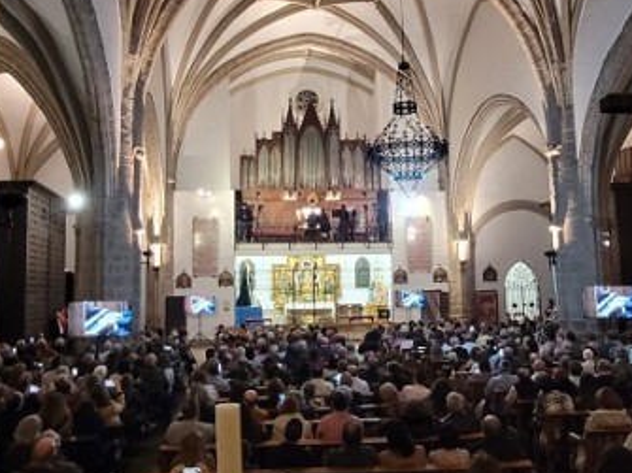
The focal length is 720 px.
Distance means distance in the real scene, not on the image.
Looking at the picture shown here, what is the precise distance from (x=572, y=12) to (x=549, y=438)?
30.6 feet

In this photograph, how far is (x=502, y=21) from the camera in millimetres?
17247

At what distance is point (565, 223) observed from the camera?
13.8m

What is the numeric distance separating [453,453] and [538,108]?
13351mm

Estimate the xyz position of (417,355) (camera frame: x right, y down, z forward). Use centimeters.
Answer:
(171, 196, 1182)

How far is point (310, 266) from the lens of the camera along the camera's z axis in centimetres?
2332

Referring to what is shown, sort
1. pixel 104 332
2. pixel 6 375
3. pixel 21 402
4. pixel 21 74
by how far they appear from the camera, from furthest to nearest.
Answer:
pixel 21 74 → pixel 104 332 → pixel 6 375 → pixel 21 402

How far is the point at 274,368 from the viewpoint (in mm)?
8400

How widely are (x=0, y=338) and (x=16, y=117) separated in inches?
377

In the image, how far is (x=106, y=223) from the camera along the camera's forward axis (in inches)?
493

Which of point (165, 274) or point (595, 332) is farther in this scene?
point (165, 274)

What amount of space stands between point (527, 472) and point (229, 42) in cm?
1856

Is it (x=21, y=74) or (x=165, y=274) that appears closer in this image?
(x=21, y=74)

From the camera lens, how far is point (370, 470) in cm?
450

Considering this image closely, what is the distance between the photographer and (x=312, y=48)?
75.8 feet

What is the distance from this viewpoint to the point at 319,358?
401 inches

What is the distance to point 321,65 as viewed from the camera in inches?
969

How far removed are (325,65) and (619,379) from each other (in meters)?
19.2

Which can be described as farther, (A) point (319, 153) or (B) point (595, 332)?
(A) point (319, 153)

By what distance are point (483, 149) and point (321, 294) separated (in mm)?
6922

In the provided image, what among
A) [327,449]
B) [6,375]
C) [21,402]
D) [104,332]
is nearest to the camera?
[327,449]

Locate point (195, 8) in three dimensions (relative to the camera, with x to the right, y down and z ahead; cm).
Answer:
(-294, -566, 1791)

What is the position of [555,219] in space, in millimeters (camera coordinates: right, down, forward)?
(4866, -342, 14111)
